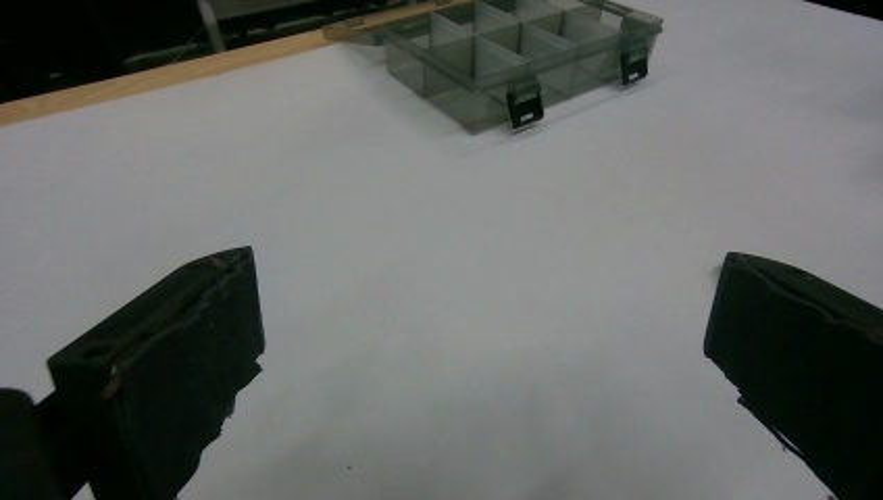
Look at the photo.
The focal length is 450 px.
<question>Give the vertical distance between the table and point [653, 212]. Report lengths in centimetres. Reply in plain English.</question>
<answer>Its height is 0.0 centimetres.</answer>
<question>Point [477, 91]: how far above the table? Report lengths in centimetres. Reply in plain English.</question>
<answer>It's 3.6 centimetres up.</answer>
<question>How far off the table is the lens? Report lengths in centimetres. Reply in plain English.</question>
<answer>The camera is at 18.1 centimetres.</answer>
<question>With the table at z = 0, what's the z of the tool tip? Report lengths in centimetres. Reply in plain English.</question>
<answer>The tips are 9.3 centimetres up.</answer>
